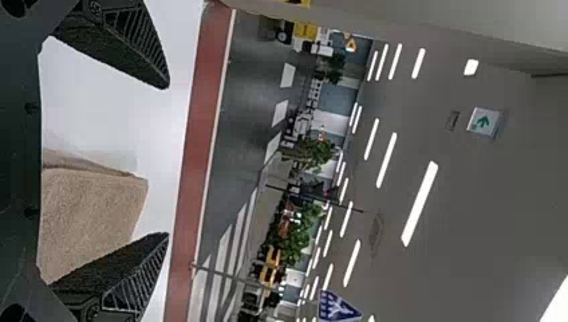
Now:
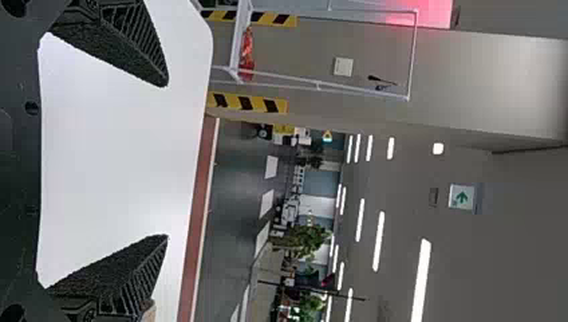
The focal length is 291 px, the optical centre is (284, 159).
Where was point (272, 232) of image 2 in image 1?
[283, 143]
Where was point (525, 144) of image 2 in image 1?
out of view
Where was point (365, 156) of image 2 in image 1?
[388, 73]
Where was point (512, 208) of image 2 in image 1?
[535, 137]
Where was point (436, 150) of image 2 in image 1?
[467, 70]
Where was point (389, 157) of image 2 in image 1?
[413, 76]
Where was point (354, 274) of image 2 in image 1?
[357, 189]
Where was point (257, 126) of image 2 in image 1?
[277, 27]
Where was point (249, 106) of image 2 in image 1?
out of view
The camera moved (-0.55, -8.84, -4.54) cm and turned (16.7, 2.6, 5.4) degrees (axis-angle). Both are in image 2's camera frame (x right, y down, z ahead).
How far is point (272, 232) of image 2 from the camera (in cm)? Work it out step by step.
In image 1: (283, 143)
Lens distortion: small
Without the rotation = (283, 143) rotated by (-16.7, -2.6, -5.4) degrees = (272, 230)
Disparity in y = 230 - 232 = -2 px, too small to triangulate
Estimated depth: about 903.3 cm
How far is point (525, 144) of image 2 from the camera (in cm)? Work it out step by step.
In image 1: out of view, so can't triangulate
Estimated depth: about 209.3 cm
